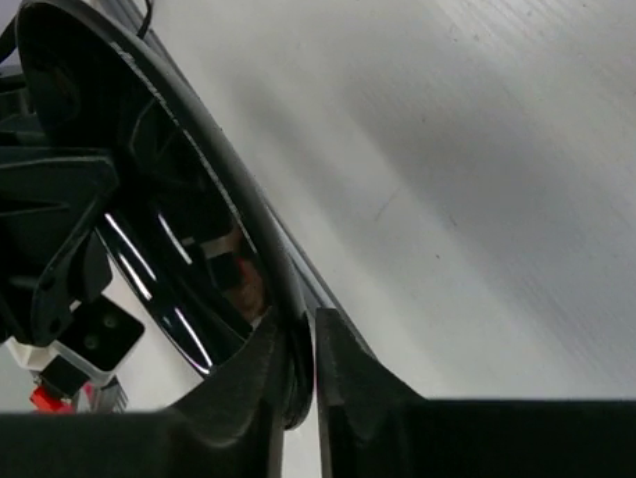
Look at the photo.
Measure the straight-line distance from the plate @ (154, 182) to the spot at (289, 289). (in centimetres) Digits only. 9.9
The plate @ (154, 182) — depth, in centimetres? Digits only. 20.7
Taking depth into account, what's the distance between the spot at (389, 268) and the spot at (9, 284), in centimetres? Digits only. 20.1
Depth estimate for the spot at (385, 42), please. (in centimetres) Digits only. 28.4
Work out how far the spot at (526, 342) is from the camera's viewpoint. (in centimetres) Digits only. 26.7
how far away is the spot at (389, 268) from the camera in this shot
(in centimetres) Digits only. 32.7
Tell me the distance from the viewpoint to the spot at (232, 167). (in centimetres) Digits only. 13.0
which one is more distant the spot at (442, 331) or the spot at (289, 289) spot at (442, 331)
